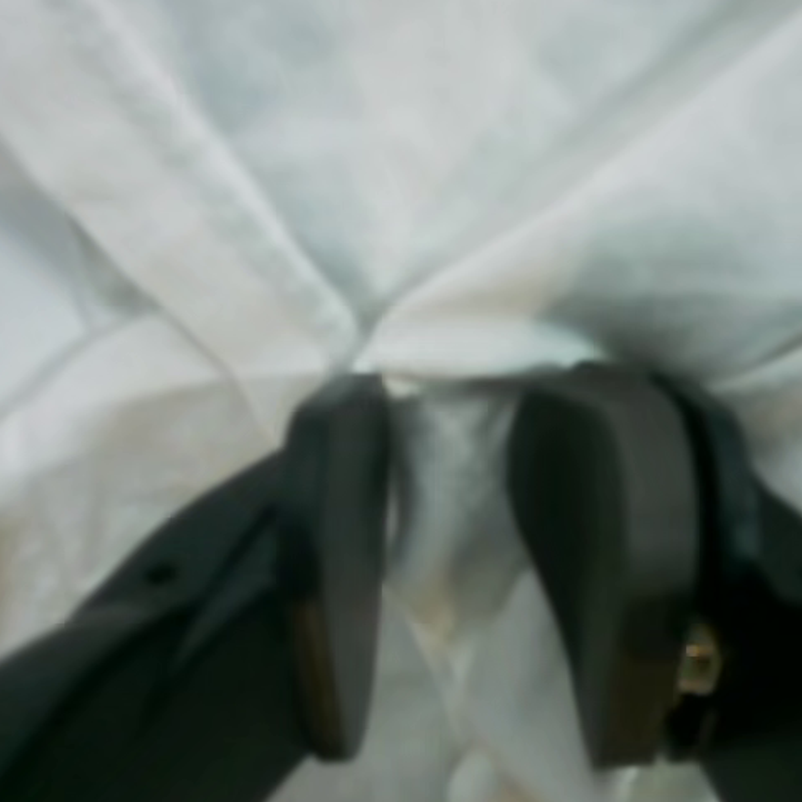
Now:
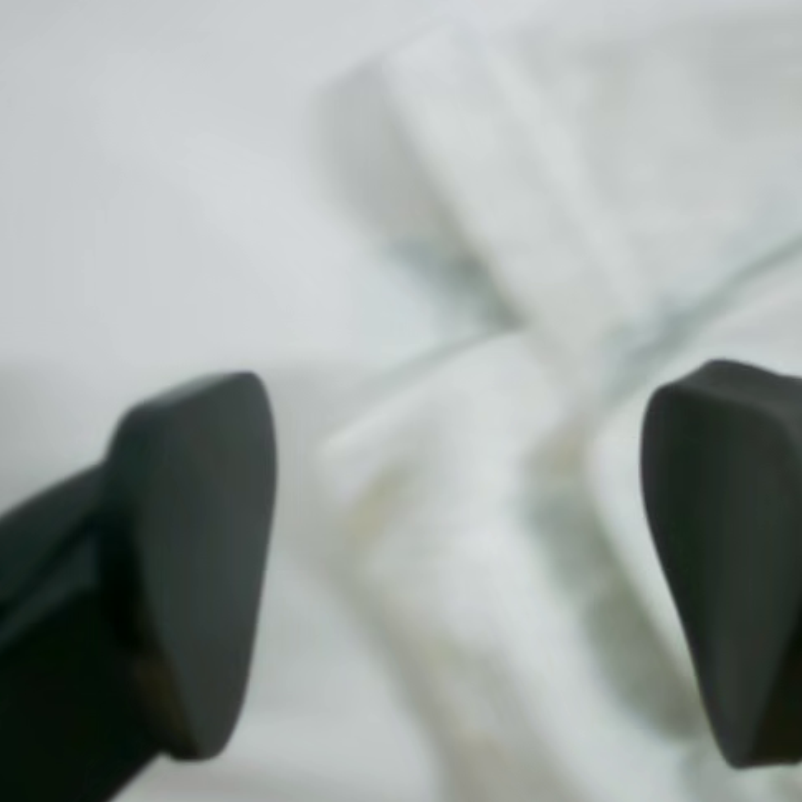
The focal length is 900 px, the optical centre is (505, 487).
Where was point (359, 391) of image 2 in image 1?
out of view
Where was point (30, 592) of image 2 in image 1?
on the gripper
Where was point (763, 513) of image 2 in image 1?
on the gripper
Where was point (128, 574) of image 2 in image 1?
on the gripper
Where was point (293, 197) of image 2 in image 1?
out of view
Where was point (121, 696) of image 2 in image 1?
on the gripper
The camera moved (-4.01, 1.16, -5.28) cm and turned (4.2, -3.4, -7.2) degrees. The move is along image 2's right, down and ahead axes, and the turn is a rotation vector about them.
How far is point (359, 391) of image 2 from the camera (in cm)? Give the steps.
In image 1: out of view, so can't triangulate
Depth by eye ≈ 19.3 cm
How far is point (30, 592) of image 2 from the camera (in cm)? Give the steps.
In image 1: it moves with the camera, so can't triangulate
Depth by eye ≈ 7.6 cm
